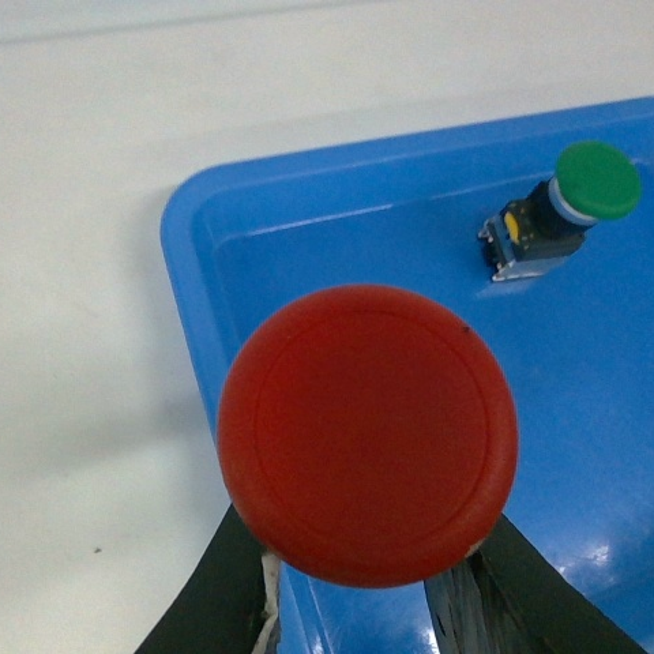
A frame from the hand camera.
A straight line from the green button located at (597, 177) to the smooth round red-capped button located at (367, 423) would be 9 inches long.
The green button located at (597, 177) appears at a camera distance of 9 inches.
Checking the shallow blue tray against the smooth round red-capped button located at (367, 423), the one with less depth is the smooth round red-capped button.
